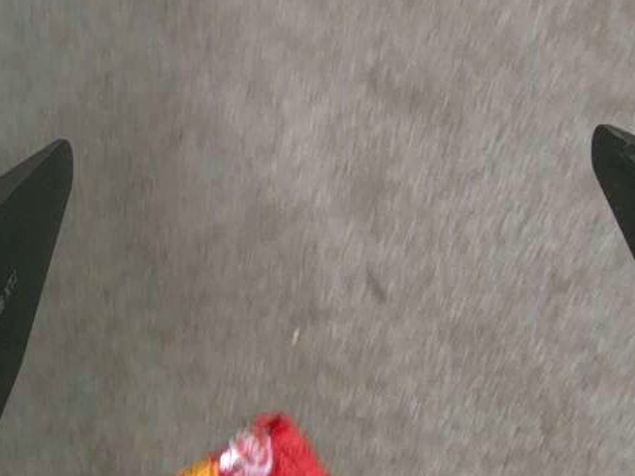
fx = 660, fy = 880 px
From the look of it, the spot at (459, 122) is 33 centimetres from the camera.
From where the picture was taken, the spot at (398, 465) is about 28 centimetres away.
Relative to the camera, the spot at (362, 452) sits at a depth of 28 centimetres.
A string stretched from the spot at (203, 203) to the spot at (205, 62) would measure 6 centimetres.
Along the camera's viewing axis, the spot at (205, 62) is 32 centimetres out.
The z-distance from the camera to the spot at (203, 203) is 30 centimetres.
